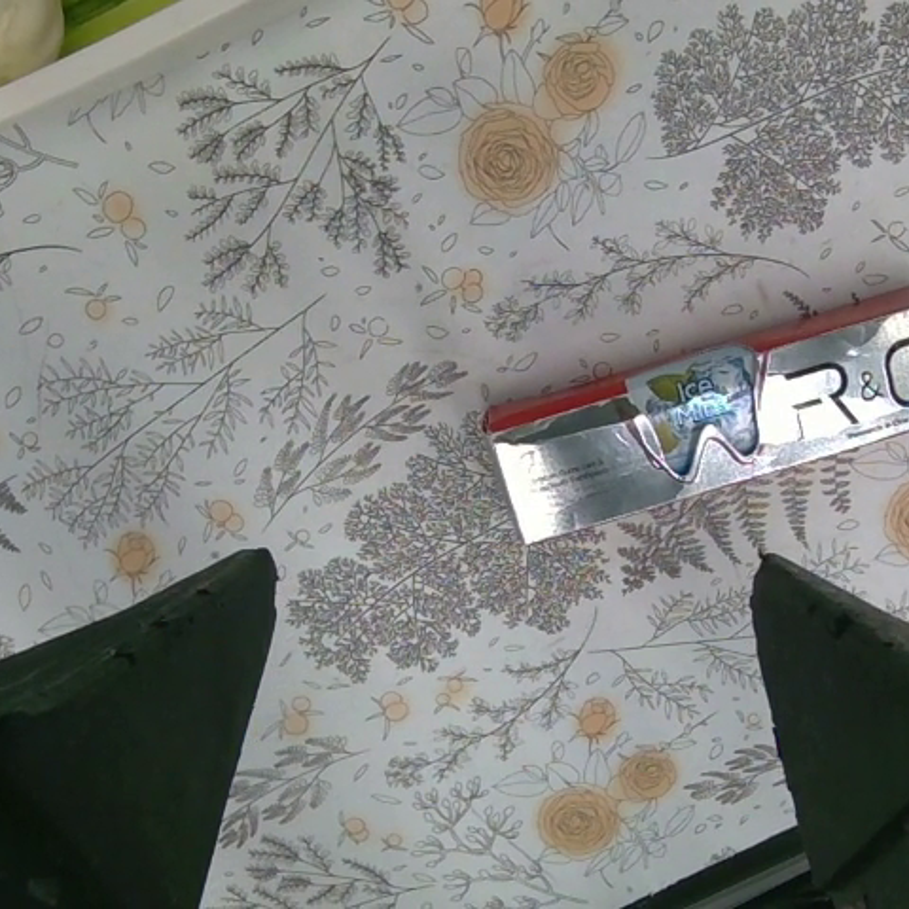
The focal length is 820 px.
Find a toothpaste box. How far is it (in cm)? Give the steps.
Position in the image: (819, 387)
Edge pixels: (724, 346), (762, 475)
Size in the image = √((762 - 724)² + (475 - 346)²) = 134 px
Real size ≈ 5.1 cm
Depth = focal length · real size / size in the image = 820 · 5.1 / 134 = 31.2 cm
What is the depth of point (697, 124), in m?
0.319
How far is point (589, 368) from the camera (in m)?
0.341
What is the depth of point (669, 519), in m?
0.357
